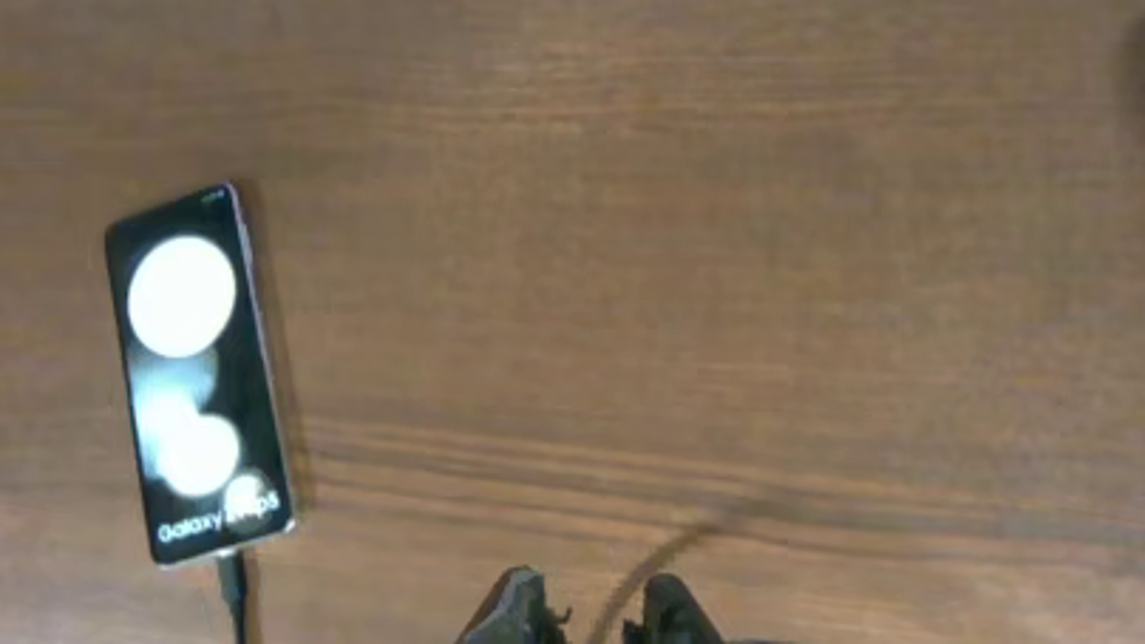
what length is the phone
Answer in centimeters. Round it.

approx. 16 cm

